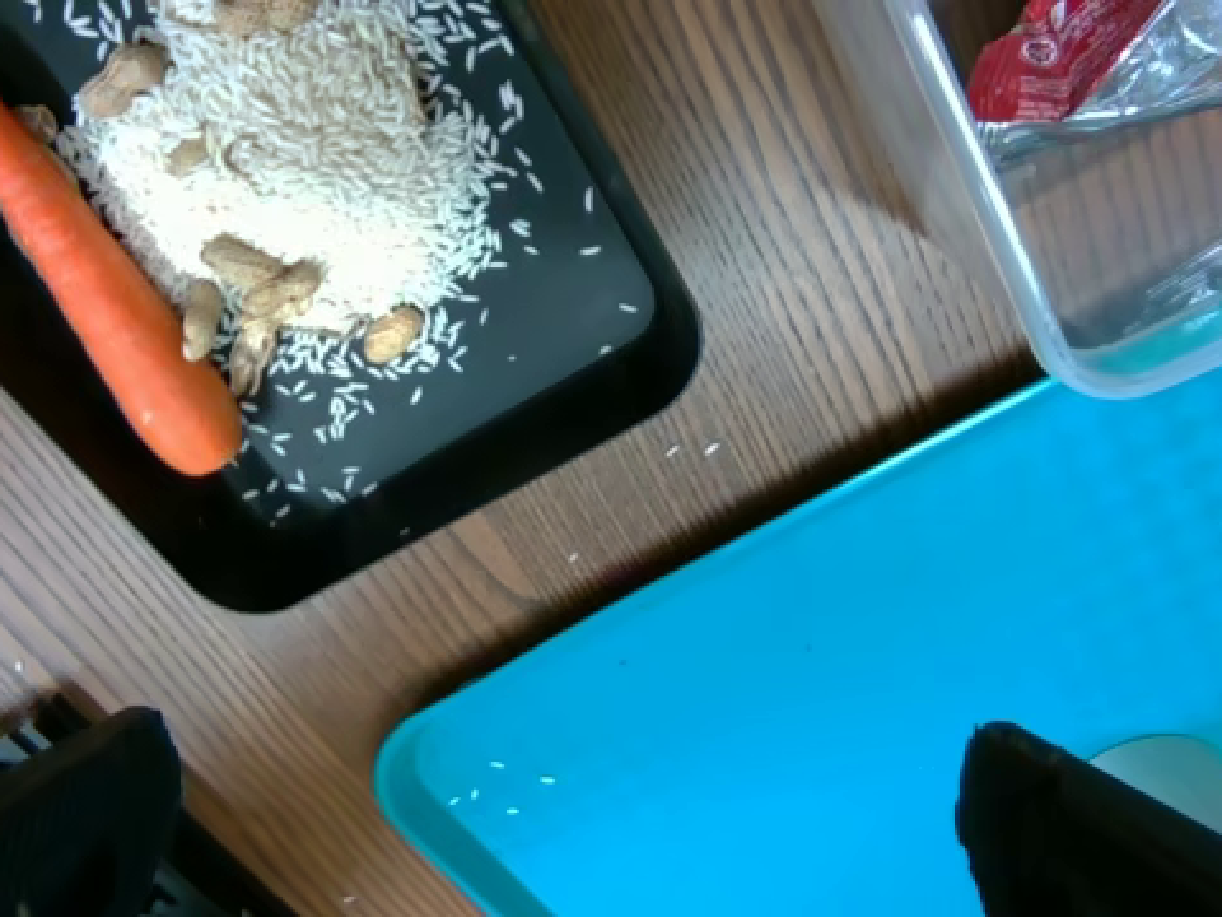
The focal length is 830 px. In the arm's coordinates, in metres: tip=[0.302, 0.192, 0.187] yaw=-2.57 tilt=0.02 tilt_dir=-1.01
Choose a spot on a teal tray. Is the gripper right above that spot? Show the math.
Teal tray: pixel (1090, 574)
Where the gripper would land: (569, 311)
Error right in the image ≈ 0.200 m
Error up in the image ≈ -0.098 m
Image right, in the arm's axes = (cos(yaw), sin(yaw)) = (cos(-2.57), sin(-2.57)) = (-0.841, -0.541)
Image up, in the arm's axes = (-sin(yaw), cos(yaw)) = (0.541, -0.841)
Move = error right · image right + error up · image up = 0.200 · (-0.841, -0.541) + (-0.098) · (0.541, -0.841) = (-0.221, -0.026) m
New position = tip + move = (0.302, 0.192) + (-0.221, -0.026) = (0.081, 0.166) m
Distance to move = √((-0.221)² + (-0.026)²) = 0.223 m
Lined up (within 0.02 m)? 0.223 ≥ 0.02, so no
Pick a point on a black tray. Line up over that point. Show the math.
Black tray: pixel (576, 365)
Where the gripper would land: (569, 311)
Error right in the image ≈ 0.003 m
Error up in the image ≈ -0.019 m
Image right, in the arm's axes = (cos(yaw), sin(yaw)) = (cos(-2.57), sin(-2.57)) = (-0.841, -0.541)
Image up, in the arm's axes = (-sin(yaw), cos(yaw)) = (0.541, -0.841)
Move = error right · image right + error up · image up = 0.003 · (-0.841, -0.541) + (-0.019) · (0.541, -0.841) = (-0.013, 0.014) m
New position = tip + move = (0.302, 0.192) + (-0.013, 0.014) = (0.289, 0.206) m
Distance to move = √((-0.013)² + 0.014²) = 0.019 m
Lined up to begin with (within 0.02 m)? 0.019 < 0.02, so yes
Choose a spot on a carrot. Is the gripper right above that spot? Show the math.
Carrot: pixel (174, 398)
Where the gripper would land: (569, 311)
Error right in the image ≈ -0.123 m
Error up in the image ≈ -0.022 m
Image right, in the arm's axes = (cos(yaw), sin(yaw)) = (cos(-2.57), sin(-2.57)) = (-0.841, -0.541)
Image up, in the arm's axes = (-sin(yaw), cos(yaw)) = (0.541, -0.841)
Move = error right · image right + error up · image up = -0.123 · (-0.841, -0.541) + (-0.022) · (0.541, -0.841) = (0.092, 0.085) m
New position = tip + move = (0.302, 0.192) + (0.092, 0.085) = (0.394, 0.277) m
Distance to move = √(0.092² + 0.085²) = 0.125 m
Lined up (within 0.02 m)? 0.125 ≥ 0.02, so no
